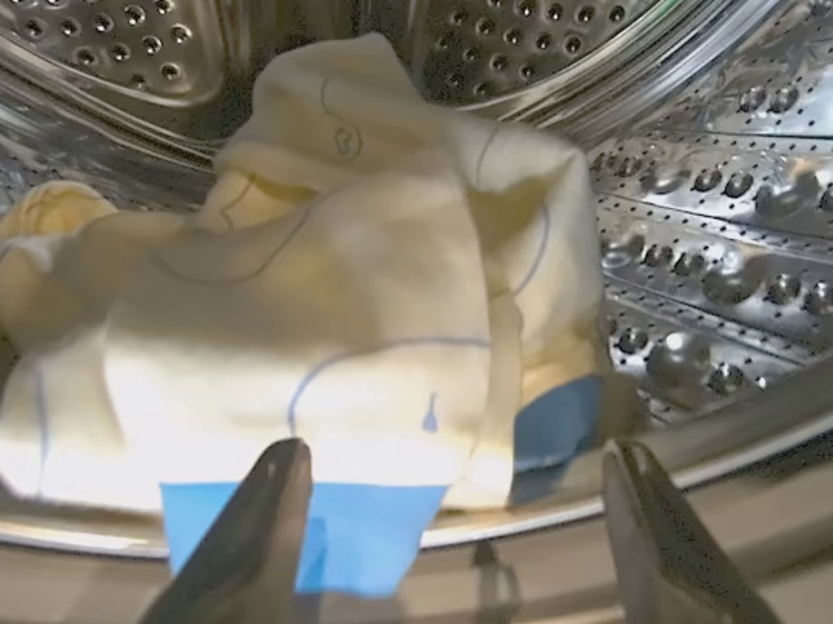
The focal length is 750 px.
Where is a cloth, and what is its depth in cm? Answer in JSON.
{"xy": [351, 313], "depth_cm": 15.1}
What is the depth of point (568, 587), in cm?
16.7
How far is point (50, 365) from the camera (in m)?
0.152
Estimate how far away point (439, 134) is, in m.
0.193
